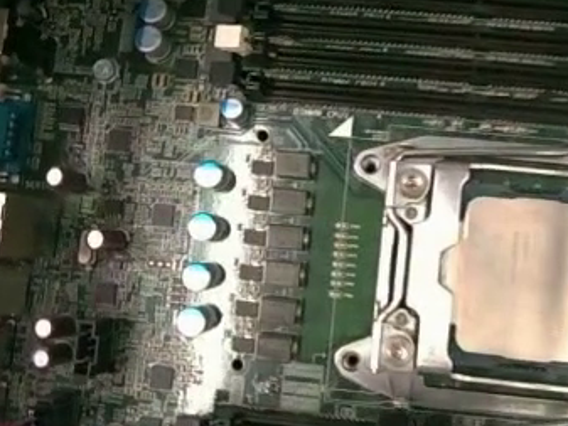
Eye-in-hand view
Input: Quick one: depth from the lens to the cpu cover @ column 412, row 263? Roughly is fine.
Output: Roughly 182 mm from the viewpoint.
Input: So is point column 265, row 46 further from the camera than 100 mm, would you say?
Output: Yep.
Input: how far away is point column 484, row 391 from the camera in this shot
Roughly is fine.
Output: Maybe 180 mm.
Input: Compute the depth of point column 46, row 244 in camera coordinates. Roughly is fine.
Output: Estimated at 201 mm.
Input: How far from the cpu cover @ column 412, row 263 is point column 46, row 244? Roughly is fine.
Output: Around 104 mm, point to point.
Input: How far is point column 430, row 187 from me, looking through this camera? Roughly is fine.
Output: Roughly 183 mm.
